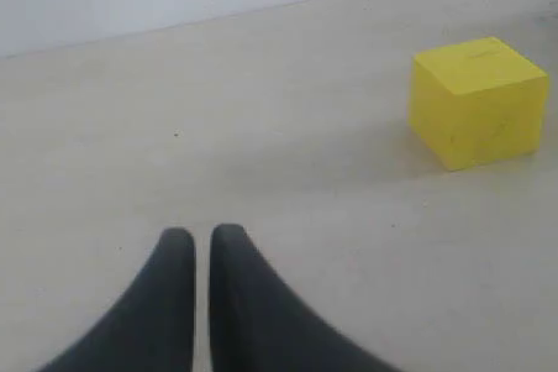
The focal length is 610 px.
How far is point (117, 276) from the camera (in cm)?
35.7
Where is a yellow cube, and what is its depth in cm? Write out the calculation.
Position in the image: (477, 100)
Endpoints: (409, 117), (548, 88)
Size in pixels = √((548 - 409)² + (117 - 88)²) = 142 px
True size ≈ 9.0 cm
Distance from the camera = focal length × true size / size in pixels = 610 × 9.0 / 142 = 38.7 cm
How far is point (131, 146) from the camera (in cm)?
47.0
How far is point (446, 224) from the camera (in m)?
0.35
